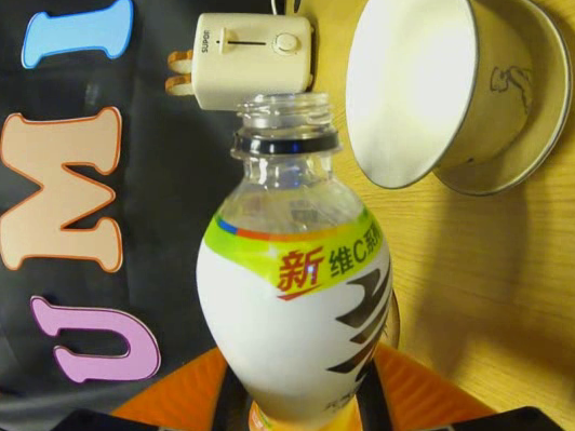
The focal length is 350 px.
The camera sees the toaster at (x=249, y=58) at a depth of 40 centimeters.
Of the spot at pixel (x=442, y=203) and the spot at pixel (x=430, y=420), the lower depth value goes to the spot at pixel (x=430, y=420).
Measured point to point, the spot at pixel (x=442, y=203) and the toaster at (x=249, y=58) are 35 centimeters apart.
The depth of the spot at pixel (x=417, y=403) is 9 centimeters.
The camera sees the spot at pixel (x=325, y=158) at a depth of 9 centimeters.
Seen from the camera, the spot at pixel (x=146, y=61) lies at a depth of 64 centimeters.
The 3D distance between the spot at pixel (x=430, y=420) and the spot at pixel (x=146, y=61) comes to 79 centimeters.
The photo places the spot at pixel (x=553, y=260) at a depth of 10 centimeters.
